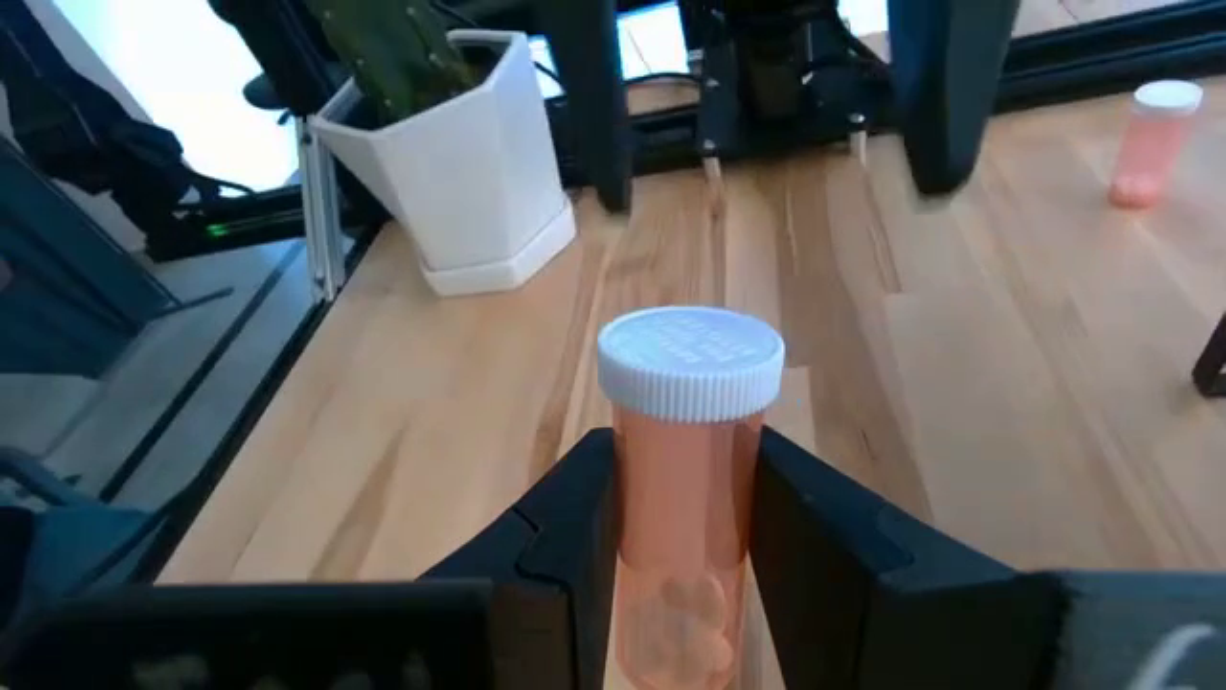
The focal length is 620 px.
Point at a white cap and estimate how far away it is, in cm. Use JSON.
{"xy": [692, 357], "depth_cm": 8.8}
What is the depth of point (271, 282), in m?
2.355
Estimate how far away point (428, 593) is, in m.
0.035
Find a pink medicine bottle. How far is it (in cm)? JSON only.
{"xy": [1163, 102], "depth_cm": 31.1}
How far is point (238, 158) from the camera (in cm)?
255.4
